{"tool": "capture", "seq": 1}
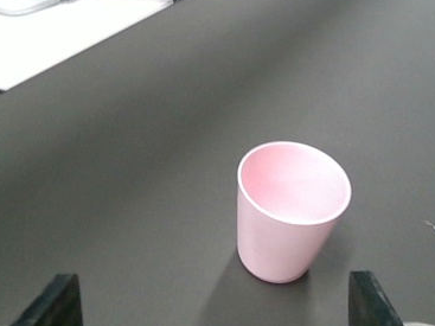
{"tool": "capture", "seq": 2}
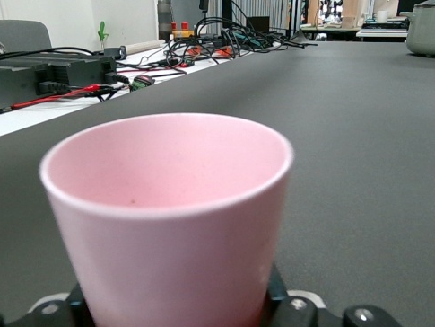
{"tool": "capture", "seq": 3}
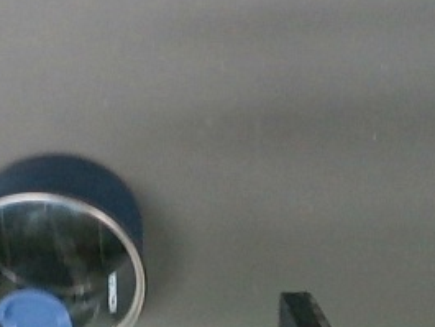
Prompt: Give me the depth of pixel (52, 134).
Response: 558 mm.

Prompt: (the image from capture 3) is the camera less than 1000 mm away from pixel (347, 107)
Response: Yes.

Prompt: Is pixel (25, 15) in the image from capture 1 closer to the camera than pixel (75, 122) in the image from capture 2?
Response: No.

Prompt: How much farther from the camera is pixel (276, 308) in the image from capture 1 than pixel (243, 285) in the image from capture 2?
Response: 228 mm.

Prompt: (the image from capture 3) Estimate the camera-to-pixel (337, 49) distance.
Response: 547 mm.

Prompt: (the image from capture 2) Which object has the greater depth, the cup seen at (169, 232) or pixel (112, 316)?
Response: Pixel (112, 316).

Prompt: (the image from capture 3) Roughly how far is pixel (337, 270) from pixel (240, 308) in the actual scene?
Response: 103 mm.

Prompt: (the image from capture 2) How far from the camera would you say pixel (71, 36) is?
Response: 2524 mm.

